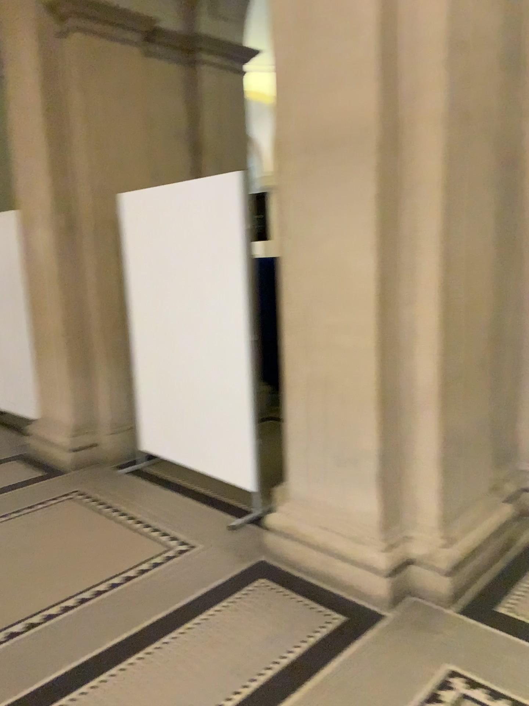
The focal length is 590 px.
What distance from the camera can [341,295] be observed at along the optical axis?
248 cm

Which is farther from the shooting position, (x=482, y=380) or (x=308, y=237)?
(x=482, y=380)

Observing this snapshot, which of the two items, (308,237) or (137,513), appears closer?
(308,237)

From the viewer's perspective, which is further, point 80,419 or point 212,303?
point 80,419

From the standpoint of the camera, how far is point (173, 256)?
141 inches

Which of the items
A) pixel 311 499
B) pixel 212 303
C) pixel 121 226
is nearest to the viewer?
pixel 311 499

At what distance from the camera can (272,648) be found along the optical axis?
88.3 inches

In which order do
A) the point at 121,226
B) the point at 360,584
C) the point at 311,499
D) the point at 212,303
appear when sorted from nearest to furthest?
the point at 360,584 → the point at 311,499 → the point at 212,303 → the point at 121,226

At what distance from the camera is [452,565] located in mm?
2504

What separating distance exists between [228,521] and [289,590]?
2.53 feet

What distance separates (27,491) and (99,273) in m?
1.57

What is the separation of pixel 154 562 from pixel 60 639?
0.64m

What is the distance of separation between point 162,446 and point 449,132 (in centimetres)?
268

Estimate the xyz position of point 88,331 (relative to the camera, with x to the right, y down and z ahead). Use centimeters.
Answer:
(-129, -14, 425)

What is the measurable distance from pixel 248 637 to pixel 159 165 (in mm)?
3499

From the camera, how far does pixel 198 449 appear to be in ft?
12.1

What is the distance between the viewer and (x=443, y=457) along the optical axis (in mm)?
2562

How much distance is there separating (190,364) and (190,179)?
1726 millimetres

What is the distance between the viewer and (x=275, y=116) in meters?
2.56

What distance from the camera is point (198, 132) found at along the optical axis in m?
4.78

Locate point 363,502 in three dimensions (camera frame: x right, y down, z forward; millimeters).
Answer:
(428, 658, 2555)

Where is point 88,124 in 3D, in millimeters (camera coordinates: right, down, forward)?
(-1228, -1568, 4051)

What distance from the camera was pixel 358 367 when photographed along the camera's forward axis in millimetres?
2469
